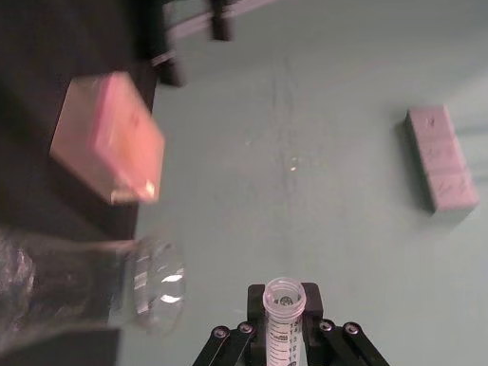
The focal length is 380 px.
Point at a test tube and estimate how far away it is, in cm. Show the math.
Location: (283, 294)
Edge pixels: (266, 324), (301, 324)
Size in the image = 301 - 266 = 35 px
Real size ≈ 1.4 cm
Depth = focal length · real size / size in the image = 380 · 1.4 / 35 = 15.2 cm
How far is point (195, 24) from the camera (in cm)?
55.6
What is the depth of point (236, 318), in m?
0.722
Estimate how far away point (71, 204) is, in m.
0.344
